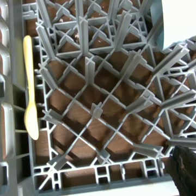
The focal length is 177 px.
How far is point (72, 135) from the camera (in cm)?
26.5
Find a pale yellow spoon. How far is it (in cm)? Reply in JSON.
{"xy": [29, 86], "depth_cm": 25.8}
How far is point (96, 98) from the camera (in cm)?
27.6
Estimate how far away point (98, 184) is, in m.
0.247
